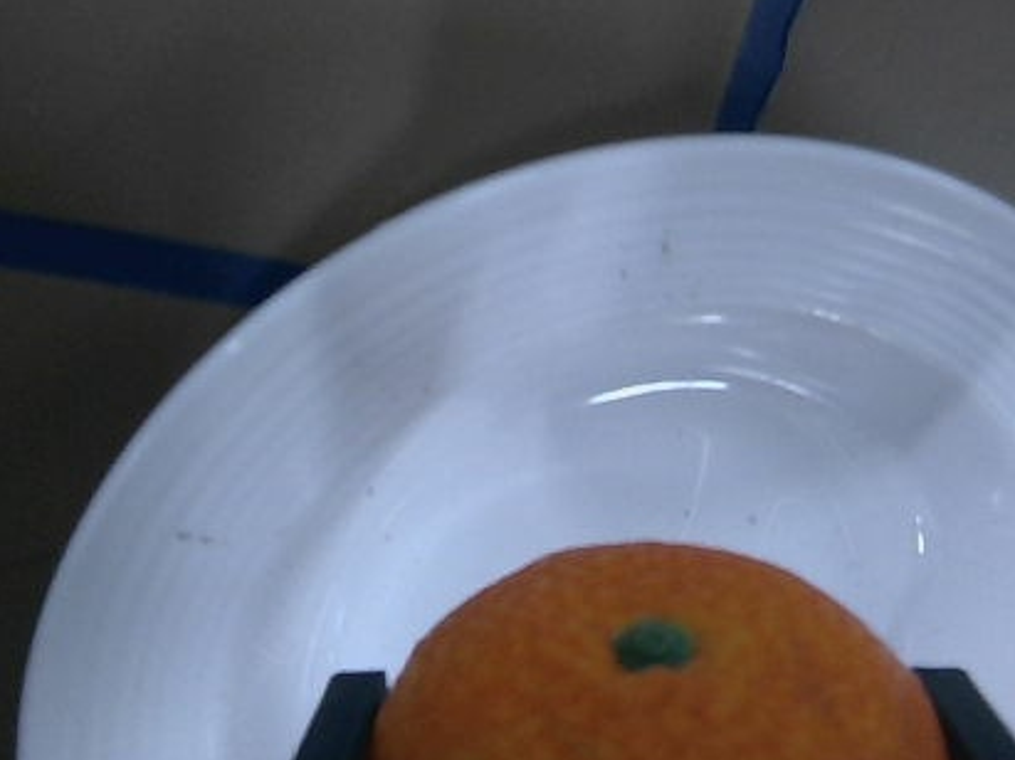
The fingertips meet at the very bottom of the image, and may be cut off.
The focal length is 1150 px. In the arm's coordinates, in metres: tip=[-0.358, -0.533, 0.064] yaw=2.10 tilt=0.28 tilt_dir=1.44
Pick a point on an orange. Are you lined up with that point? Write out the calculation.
Orange: at (638, 721)
Going straight down, the gripper lands at: (543, 525)
Offset right in the picture ~ -0.010 m (measured in the arm's xy plane; from this camera angle, the point appears right of the landing spot)
Offset up in the picture ~ 0.023 m (measured in the arm's xy plane; from this camera angle, the point appears below the landing spot)
Picture right, in the arm's axes = (cos(yaw), sin(yaw)) = (cos(2.10), sin(2.10)) = (-0.505, 0.863)
Picture up, in the arm's axes = (-sin(yaw), cos(yaw)) = (-0.863, -0.505)
Move = offset right * picture right + offset up * picture up = -0.010 * (-0.505, 0.863) + 0.023 * (-0.863, -0.505) = (-0.015, -0.020) m
New position = tip + move = (-0.358, -0.533) + (-0.015, -0.020) = (-0.373, -0.553) m
Distance to move = sqrt((-0.015)**2 + (-0.020)**2) = 0.025 m
Lined up (within 0.02 m)? 0.025 >= 0.02, so no
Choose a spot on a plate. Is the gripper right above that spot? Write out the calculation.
Plate: at (808, 356)
Going straight down, the gripper lands at: (543, 525)
Offset right in the picture ~ 0.046 m
Offset up in the picture ~ 0.035 m
Picture right, in the arm's axes = (cos(yaw), sin(yaw)) = (cos(2.10), sin(2.10)) = (-0.505, 0.863)
Picture up, in the arm's axes = (-sin(yaw), cos(yaw)) = (-0.863, -0.505)
Move = offset right * picture right + offset up * picture up = 0.046 * (-0.505, 0.863) + 0.035 * (-0.863, -0.505) = (-0.053, 0.022) m
New position = tip + move = (-0.358, -0.533) + (-0.053, 0.022) = (-0.411, -0.511) m
Distance to move = sqrt((-0.053)**2 + 0.022**2) = 0.057 m
Lined up (within 0.02 m)? 0.057 >= 0.02, so no
